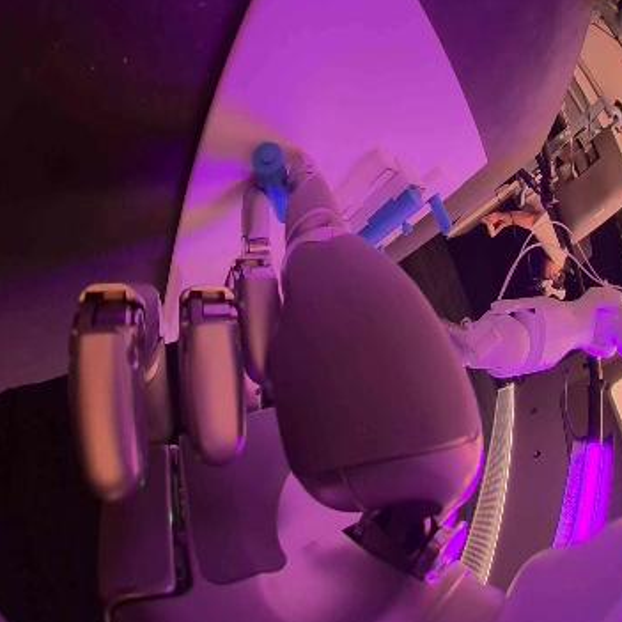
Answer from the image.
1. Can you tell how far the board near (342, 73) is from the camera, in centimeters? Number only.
8.0
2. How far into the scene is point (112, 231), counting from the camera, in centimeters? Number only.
9.3
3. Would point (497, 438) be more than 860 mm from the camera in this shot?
yes
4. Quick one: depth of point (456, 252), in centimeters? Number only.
234.9
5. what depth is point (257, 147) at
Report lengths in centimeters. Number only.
9.7
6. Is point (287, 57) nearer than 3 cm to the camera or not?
no
